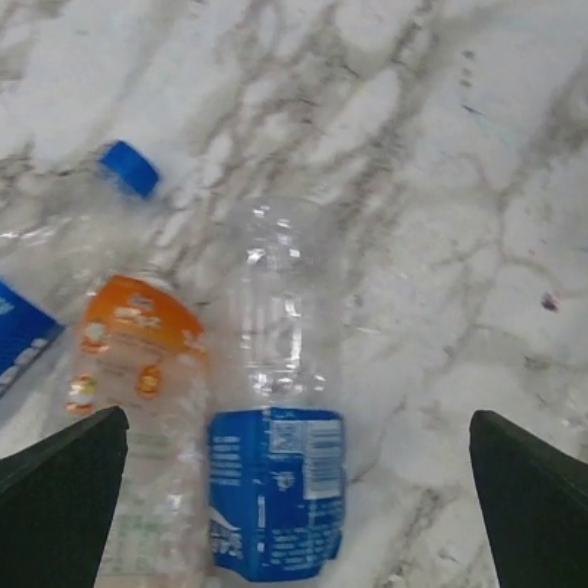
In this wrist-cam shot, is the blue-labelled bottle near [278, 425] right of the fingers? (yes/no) no
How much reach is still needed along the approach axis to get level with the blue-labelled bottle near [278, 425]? 48 mm
